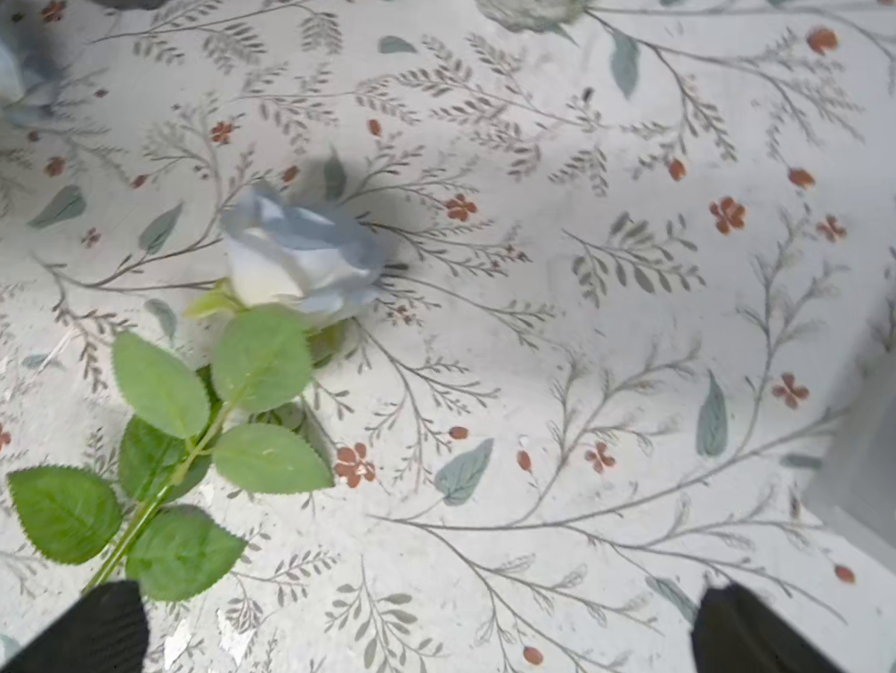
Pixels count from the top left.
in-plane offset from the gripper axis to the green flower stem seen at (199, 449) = left by 102 mm, down by 96 mm
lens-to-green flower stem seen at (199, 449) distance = 266 mm
